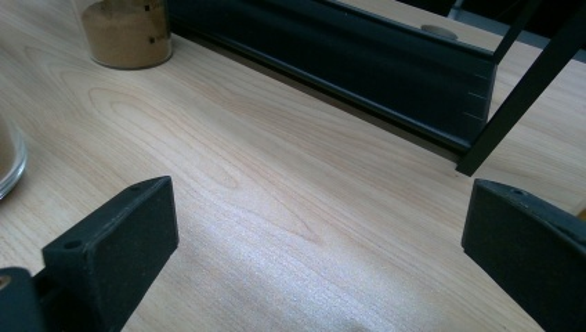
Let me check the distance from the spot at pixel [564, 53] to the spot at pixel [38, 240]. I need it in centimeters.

around 29.8 centimeters

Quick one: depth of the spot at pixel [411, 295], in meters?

around 0.155 meters

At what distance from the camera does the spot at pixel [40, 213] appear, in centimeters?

around 16.2 centimeters

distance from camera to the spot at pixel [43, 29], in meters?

around 0.302 meters

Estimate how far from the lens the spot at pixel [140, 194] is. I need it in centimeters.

around 7.6 centimeters

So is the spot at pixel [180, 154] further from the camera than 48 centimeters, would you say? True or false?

false

